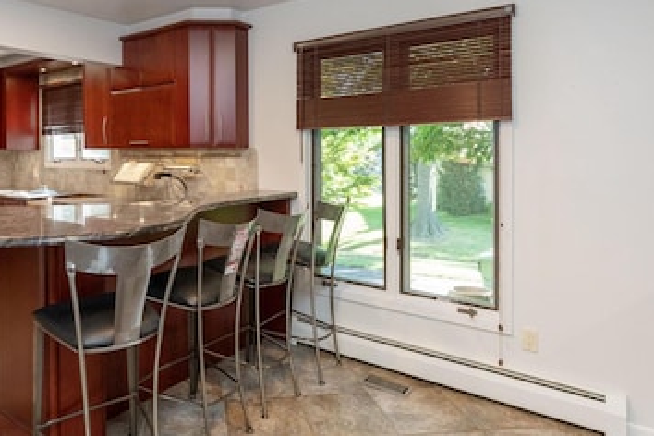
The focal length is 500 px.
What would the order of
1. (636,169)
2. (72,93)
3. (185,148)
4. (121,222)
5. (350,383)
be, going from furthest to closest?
1. (72,93)
2. (185,148)
3. (350,383)
4. (636,169)
5. (121,222)

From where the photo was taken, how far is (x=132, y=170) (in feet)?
12.6

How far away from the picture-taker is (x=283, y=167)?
3.60 m

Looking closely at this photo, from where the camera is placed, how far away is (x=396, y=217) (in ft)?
10.8

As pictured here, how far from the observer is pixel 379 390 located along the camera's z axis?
3034mm

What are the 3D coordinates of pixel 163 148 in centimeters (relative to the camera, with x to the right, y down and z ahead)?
(-133, -56, 381)

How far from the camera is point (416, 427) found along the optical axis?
2.69 meters

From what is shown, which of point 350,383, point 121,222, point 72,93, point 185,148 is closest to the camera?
point 121,222

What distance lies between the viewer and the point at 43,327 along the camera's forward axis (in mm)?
1779

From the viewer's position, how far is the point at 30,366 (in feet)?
6.67

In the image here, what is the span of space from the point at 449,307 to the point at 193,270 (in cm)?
151

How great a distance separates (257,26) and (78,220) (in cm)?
212

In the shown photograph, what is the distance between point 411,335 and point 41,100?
4677 millimetres

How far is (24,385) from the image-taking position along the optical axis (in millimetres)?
2060

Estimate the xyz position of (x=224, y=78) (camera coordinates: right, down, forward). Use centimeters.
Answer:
(-76, -103, 349)

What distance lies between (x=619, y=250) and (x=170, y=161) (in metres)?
3.05

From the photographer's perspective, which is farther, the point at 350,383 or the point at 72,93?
the point at 72,93

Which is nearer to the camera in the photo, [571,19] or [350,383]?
[571,19]

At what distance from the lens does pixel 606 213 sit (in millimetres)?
2691

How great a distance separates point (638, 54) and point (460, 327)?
1.64 metres

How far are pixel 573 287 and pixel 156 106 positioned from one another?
2900 millimetres

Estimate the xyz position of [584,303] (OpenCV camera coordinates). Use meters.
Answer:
(1.21, 0.39, 2.79)

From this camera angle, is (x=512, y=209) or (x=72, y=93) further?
(x=72, y=93)
